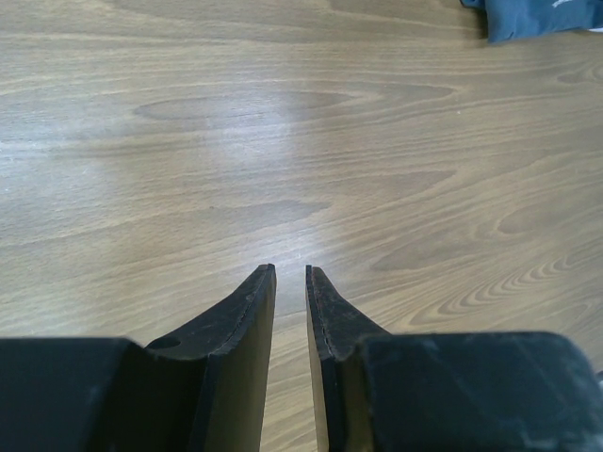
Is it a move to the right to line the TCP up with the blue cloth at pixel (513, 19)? Yes
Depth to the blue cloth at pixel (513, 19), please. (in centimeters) The camera is 31.1 cm from the blue cloth at pixel (513, 19).
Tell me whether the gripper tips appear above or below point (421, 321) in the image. In the image, the gripper tips are above point (421, 321).
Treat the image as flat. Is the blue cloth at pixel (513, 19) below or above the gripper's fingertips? The blue cloth at pixel (513, 19) appears above the gripper's fingertips in the image.
